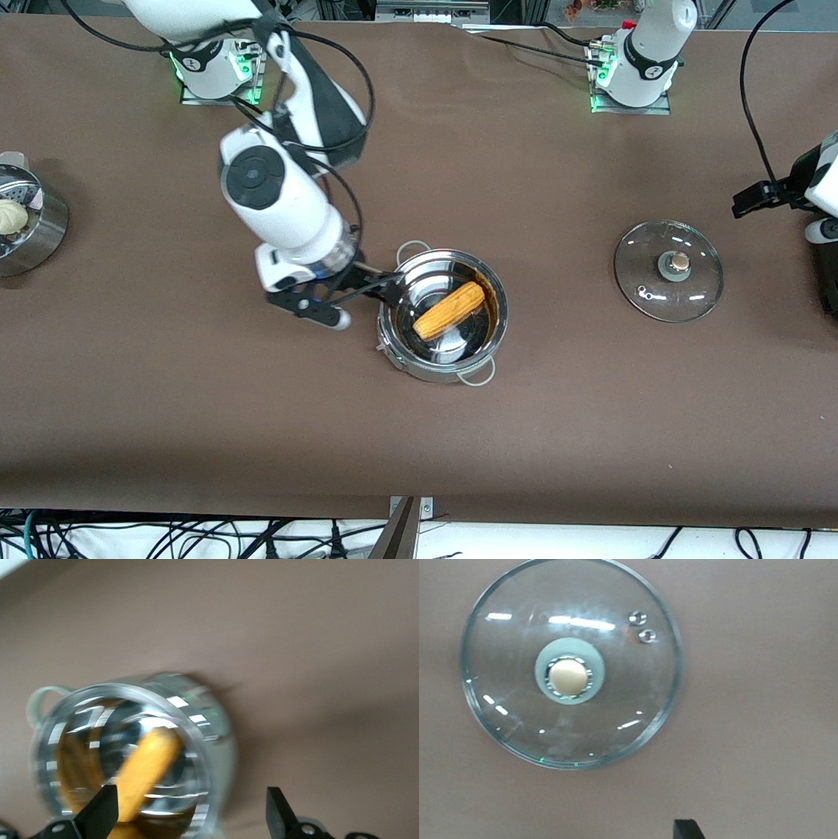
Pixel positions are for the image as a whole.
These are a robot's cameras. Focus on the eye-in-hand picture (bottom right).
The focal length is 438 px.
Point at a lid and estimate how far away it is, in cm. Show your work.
Position in the image: (515, 626)
Opposite edges: (461, 660), (682, 660)
Size in the image = 682 − 461 = 221 px
Physical size ≈ 23.9 cm
Distance = focal length × physical size / size in the image = 438 × 23.9 / 221 = 47.4 cm
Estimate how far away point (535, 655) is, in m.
0.474
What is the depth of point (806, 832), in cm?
51.3
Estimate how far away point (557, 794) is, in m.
0.510
